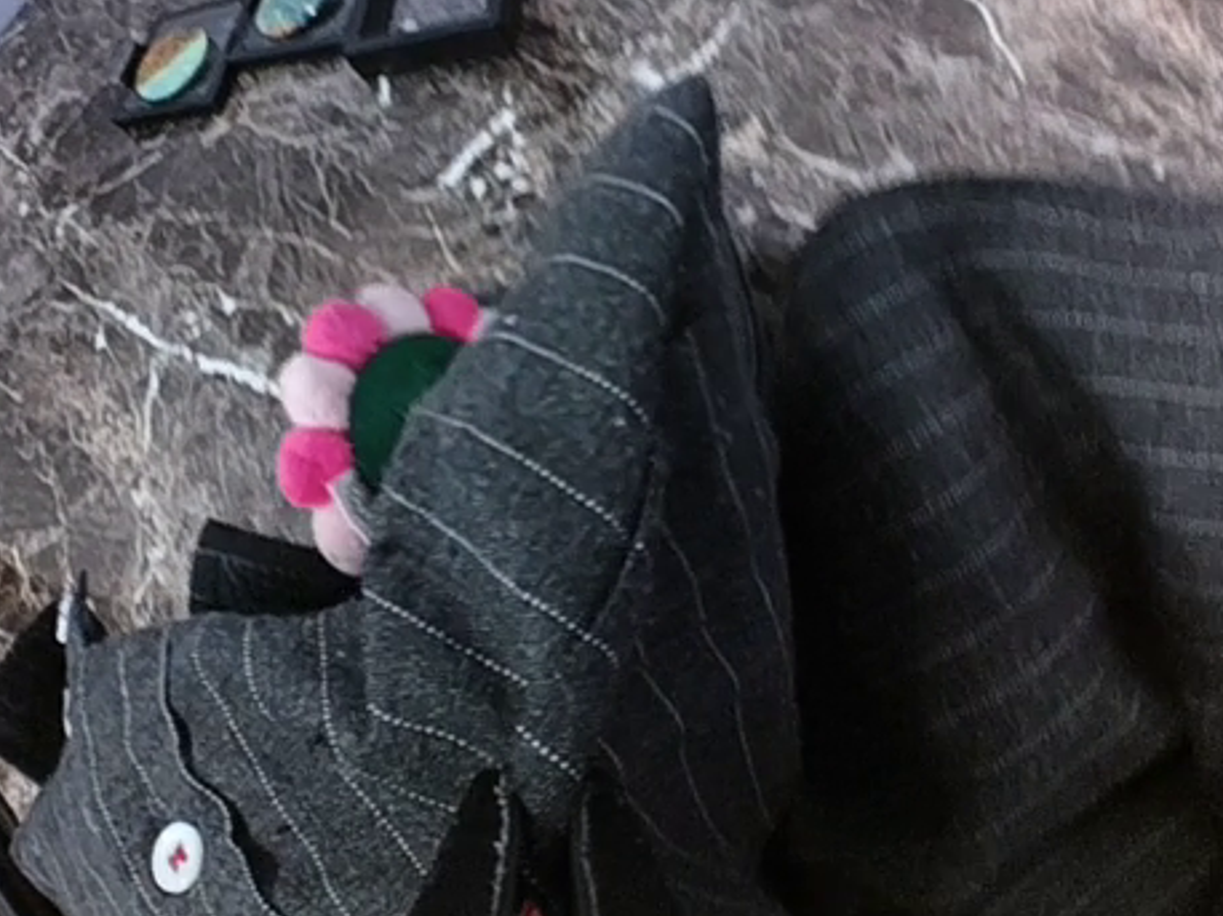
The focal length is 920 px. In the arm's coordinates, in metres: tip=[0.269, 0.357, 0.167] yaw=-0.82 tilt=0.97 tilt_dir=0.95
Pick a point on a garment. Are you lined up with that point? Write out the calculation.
Garment: pixel (951, 623)
Where the gripper would land if it went straight down: (547, 801)
Gap right in the image ≈ 0.055 m
Gap up in the image ≈ 0.025 m
Image right, in the arm's axes = (cos(yaw), sin(yaw)) = (cos(-0.82), sin(-0.82)) = (0.682, -0.731)
Image up, in the arm's axes = (-sin(yaw), cos(yaw)) = (0.731, 0.682)
Move = gap right × image right + gap up × image up = 0.055 × (0.682, -0.731) + 0.025 × (0.731, 0.682) = (0.056, -0.023) m
Goal = tip + move = (0.269, 0.357) + (0.056, -0.023) = (0.325, 0.334) m
Length of the move = √(0.056² + (-0.023)²) = 0.061 m
Lined up (within 0.02 m)? 0.061 ≥ 0.02, so no
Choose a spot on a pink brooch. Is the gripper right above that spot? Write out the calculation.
Pink brooch: pixel (383, 348)
Where the gripper would land if it went straight down: (547, 801)
Gap right in the image ≈ -0.047 m
Gap up in the image ≈ 0.088 m
Image right, in the arm's axes = (cos(yaw), sin(yaw)) = (cos(-0.82), sin(-0.82)) = (0.682, -0.731)
Image up, in the arm's axes = (-sin(yaw), cos(yaw)) = (0.731, 0.682)
Move = gap right × image right + gap up × image up = -0.047 × (0.682, -0.731) + 0.088 × (0.731, 0.682) = (0.032, 0.094) m
Goal = tip + move = (0.269, 0.357) + (0.032, 0.094) = (0.301, 0.451) m
Length of the move = √(0.032² + 0.094²) = 0.099 m
Lined up (within 0.02 m)? 0.099 ≥ 0.02, so no
